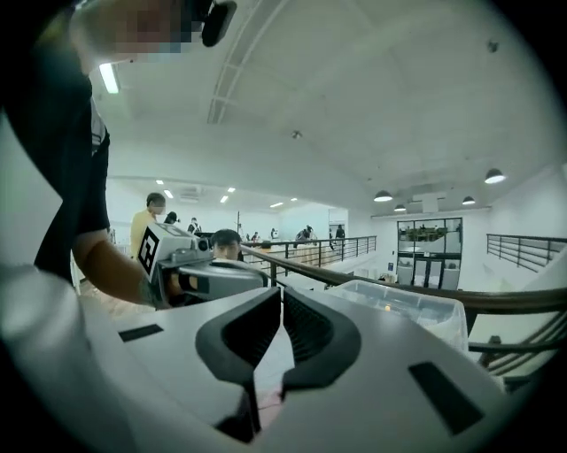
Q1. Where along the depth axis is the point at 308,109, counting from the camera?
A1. 2.068 metres

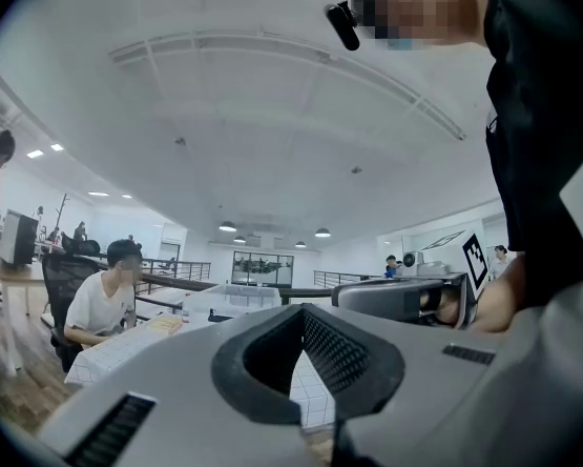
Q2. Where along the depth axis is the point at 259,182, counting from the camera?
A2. 4.508 metres

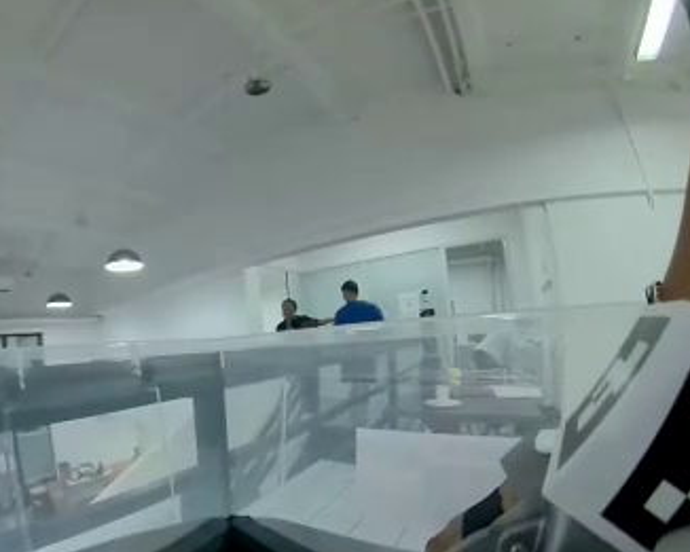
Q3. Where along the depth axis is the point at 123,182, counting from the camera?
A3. 3.702 metres

